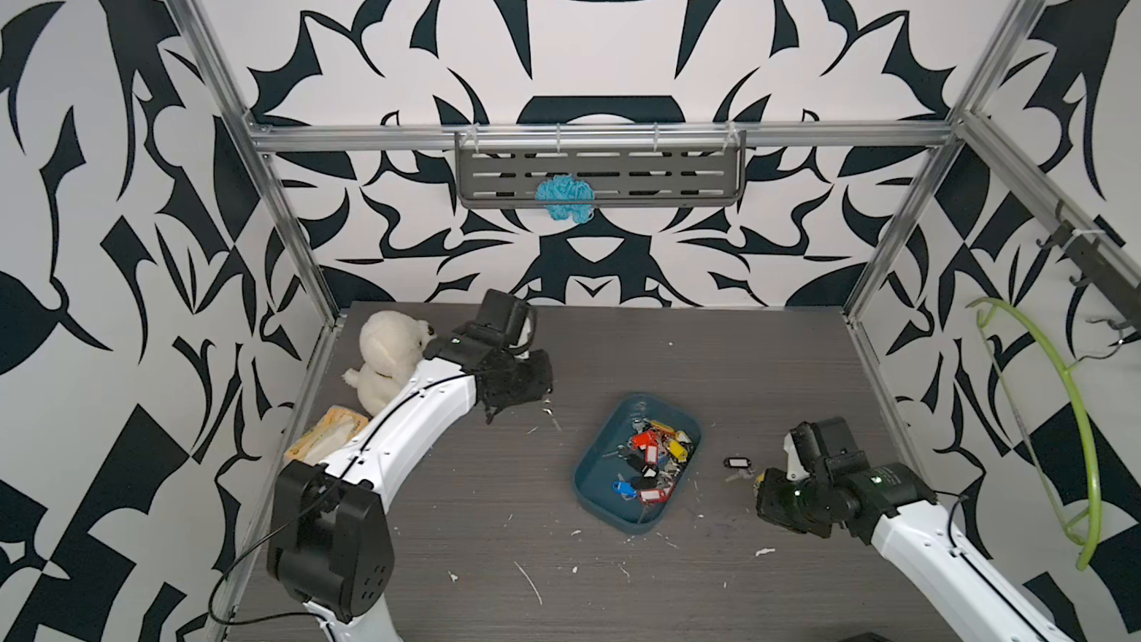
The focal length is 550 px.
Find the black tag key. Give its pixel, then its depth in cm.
(742, 467), 98.5 cm
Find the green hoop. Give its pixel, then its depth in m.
(1088, 554), 0.657 m
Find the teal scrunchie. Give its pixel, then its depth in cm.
(565, 197), 92.3 cm
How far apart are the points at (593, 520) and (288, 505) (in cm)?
54.4
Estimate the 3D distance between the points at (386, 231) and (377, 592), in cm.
78.8
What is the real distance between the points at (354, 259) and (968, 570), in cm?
110.1
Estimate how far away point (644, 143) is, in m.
0.930
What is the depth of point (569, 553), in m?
0.892
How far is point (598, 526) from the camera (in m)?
0.918
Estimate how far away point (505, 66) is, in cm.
86.6
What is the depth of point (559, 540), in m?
0.906
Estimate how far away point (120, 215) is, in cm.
69.1
